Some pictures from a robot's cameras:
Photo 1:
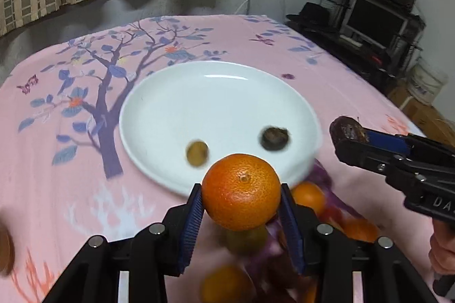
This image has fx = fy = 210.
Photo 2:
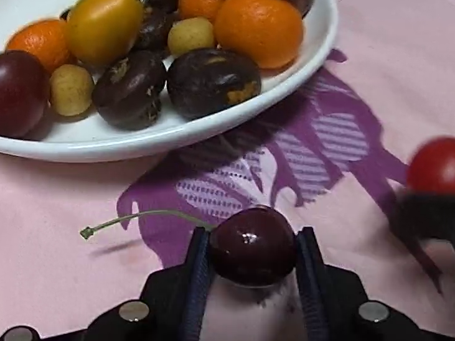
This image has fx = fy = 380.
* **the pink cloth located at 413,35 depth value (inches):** 10
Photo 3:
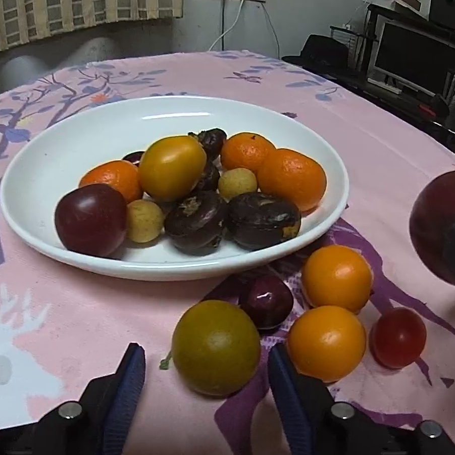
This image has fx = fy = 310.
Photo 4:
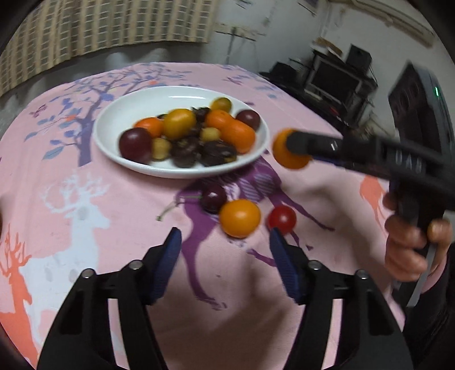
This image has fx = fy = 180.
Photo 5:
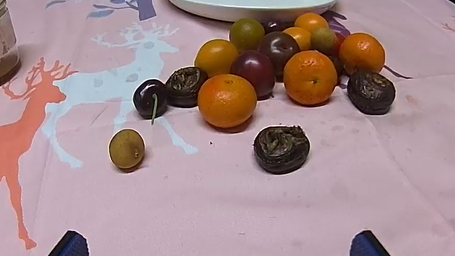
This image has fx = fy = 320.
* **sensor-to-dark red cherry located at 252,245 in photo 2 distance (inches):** 4
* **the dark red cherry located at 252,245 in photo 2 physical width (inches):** 1
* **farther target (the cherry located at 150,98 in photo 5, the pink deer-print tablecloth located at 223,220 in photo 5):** cherry
